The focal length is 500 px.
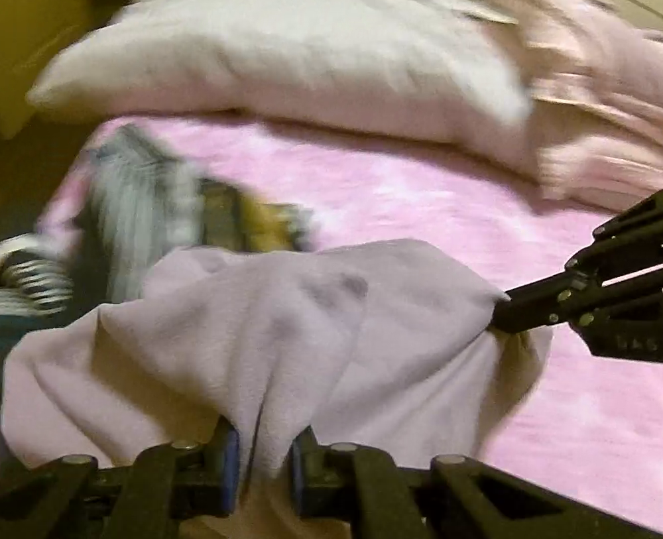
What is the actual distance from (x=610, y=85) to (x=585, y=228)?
0.636ft

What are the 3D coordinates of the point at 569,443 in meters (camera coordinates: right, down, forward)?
(0.217, 0.148, 0.388)

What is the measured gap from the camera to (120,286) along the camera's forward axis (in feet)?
1.14

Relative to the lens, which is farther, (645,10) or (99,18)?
(99,18)

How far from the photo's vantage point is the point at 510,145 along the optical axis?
0.60 m

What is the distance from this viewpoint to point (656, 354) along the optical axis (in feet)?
0.60

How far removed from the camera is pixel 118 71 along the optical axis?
541 millimetres

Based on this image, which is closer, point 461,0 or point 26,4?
point 461,0

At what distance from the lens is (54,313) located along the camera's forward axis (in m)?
0.34

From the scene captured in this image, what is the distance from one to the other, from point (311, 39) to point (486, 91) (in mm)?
224

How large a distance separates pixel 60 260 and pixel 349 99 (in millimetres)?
376

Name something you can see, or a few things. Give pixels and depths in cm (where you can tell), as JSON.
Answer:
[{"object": "striped dark garment", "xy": [149, 216], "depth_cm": 41.3}, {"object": "pink bed cover", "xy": [613, 455], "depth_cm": 38.8}, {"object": "folded pink blanket", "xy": [626, 103], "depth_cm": 53.9}, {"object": "large pale pillow", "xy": [282, 50], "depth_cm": 54.5}, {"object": "lilac garment", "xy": [255, 342]}]

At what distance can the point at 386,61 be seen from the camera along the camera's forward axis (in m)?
0.56

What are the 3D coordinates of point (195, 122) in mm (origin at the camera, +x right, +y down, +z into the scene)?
(-163, -183, 581)

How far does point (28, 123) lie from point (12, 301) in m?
1.62

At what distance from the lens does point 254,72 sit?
0.55 metres

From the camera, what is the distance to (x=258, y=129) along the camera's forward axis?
59.4 centimetres

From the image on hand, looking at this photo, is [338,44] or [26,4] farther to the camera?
[26,4]
